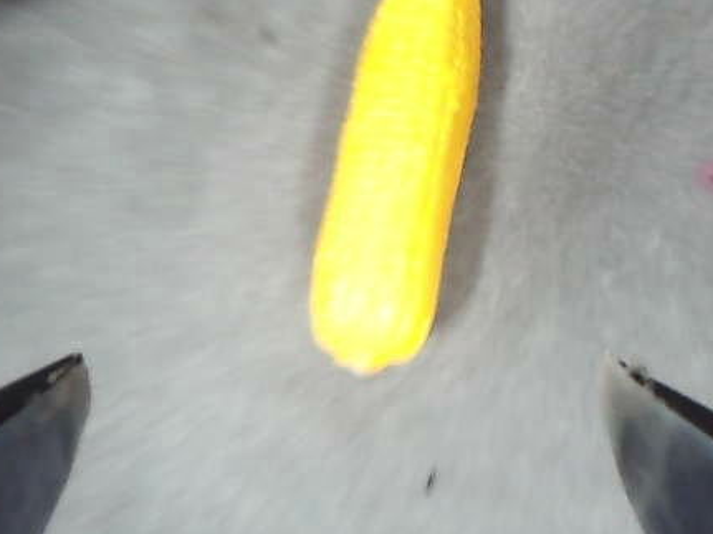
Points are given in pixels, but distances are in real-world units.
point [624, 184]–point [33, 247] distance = 21.7 cm
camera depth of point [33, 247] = 28.9 cm
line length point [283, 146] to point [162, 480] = 12.9 cm
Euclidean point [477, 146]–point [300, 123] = 6.4 cm
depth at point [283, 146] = 26.8 cm
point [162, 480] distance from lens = 27.7 cm
